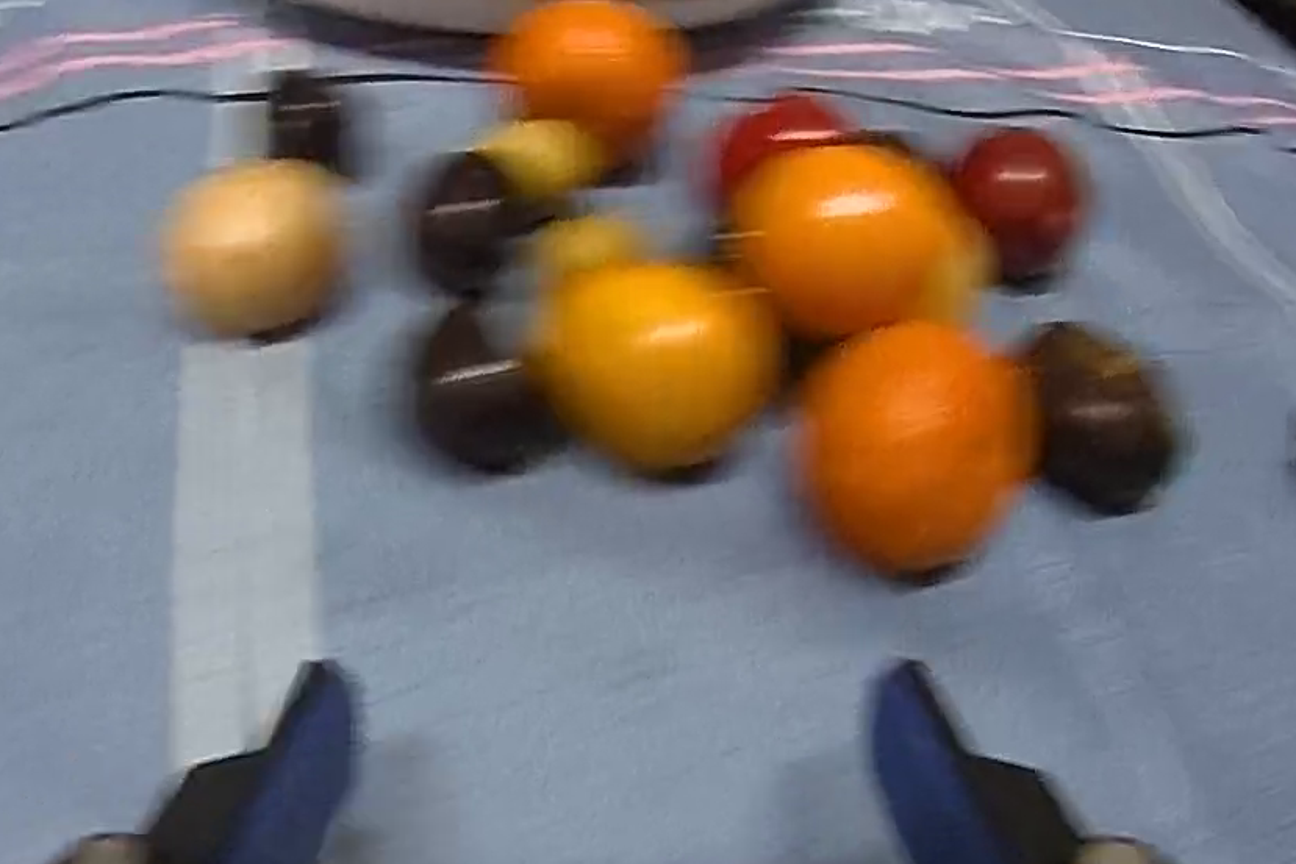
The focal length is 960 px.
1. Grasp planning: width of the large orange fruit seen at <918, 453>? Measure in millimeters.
Roughly 43 millimeters.
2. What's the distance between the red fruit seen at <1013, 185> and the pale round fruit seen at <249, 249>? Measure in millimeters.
I get 182 millimeters.
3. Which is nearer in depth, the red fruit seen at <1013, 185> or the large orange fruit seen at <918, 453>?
The large orange fruit is closer.
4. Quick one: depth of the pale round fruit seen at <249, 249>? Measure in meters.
Depth: 0.185 meters.
